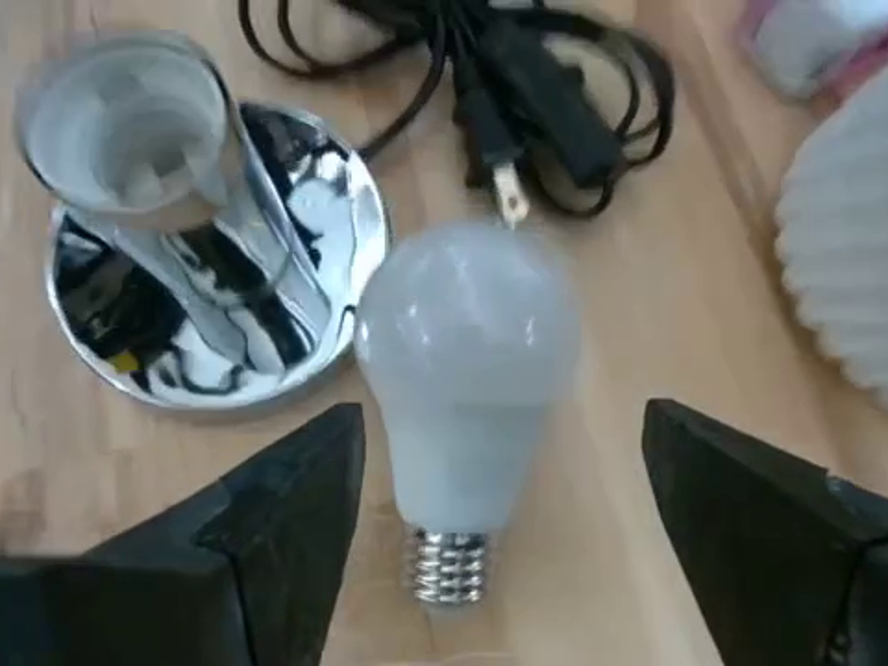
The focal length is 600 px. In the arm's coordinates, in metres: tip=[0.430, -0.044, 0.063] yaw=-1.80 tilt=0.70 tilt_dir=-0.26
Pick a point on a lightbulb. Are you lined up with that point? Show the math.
Lightbulb: pixel (468, 313)
Spot straight below the gripper: (496, 454)
Offset right in the image ≈ -0.007 m
Offset up in the image ≈ 0.029 m
Image right, in the arm's axes = (cos(yaw), sin(yaw)) = (cos(-1.80), sin(-1.80)) = (-0.227, -0.974)
Image up, in the arm's axes = (-sin(yaw), cos(yaw)) = (0.974, -0.227)
Move = offset right × image right + offset up × image up = -0.007 × (-0.227, -0.974) + 0.029 × (0.974, -0.227) = (0.030, 0.000) m
Target = tip + move = (0.430, -0.044) + (0.030, 0.000) = (0.460, -0.044) m
Length of the move = √(0.030² + 0.000²) = 0.030 m
Lined up (within 0.02 m)? 0.030 ≥ 0.02, so no
